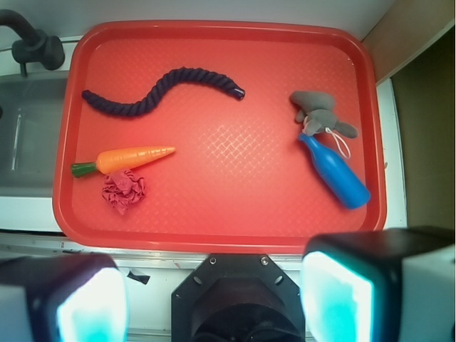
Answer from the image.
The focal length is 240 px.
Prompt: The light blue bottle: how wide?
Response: 3.2 cm.

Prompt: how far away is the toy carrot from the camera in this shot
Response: 27.2 cm.

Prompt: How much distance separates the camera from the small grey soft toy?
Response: 27.9 cm.

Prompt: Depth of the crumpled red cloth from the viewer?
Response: 26.1 cm.

